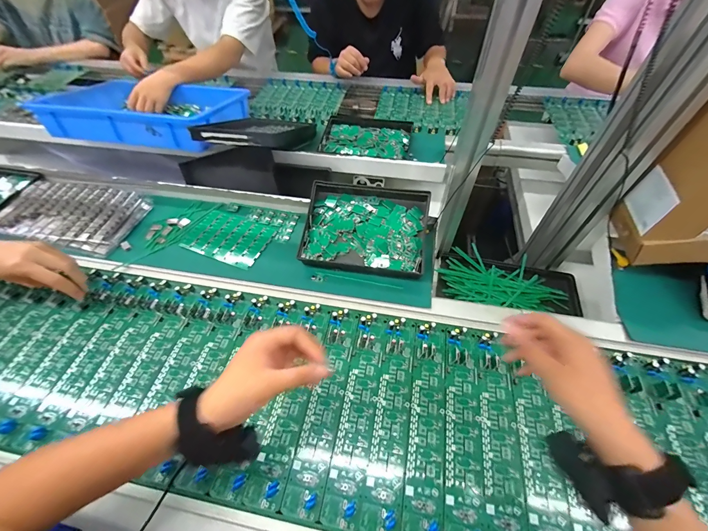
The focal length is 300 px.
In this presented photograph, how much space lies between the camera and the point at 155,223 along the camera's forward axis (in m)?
0.669

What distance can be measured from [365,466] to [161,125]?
2.596 ft

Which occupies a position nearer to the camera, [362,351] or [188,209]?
[362,351]

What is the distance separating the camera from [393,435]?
41.4 cm

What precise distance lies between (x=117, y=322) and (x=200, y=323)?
149 mm

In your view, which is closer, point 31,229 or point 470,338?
point 470,338

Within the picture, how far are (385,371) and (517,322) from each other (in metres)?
0.206

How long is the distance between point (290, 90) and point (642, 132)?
0.985 meters

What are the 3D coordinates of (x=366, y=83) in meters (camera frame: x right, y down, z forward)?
(0.045, -0.646, 1.077)

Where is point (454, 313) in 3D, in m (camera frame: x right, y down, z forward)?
(0.168, 0.080, 0.510)

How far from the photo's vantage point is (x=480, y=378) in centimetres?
45.9

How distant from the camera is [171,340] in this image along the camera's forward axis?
50.5 cm

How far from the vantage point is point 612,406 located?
25.9 centimetres

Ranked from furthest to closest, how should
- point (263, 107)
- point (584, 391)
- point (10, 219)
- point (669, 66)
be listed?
point (263, 107) > point (10, 219) > point (669, 66) > point (584, 391)

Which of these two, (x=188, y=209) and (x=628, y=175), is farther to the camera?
(x=188, y=209)

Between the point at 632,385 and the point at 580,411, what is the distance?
0.846 ft

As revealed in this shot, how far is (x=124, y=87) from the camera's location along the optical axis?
2.939ft

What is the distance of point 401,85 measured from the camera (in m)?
1.054

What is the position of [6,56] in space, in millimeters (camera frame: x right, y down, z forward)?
(-1452, -875, 1272)

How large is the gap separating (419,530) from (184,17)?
164.3 cm

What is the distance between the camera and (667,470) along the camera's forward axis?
0.753 feet

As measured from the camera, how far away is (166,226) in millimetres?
651

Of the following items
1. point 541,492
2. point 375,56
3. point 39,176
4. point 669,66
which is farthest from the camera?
point 375,56
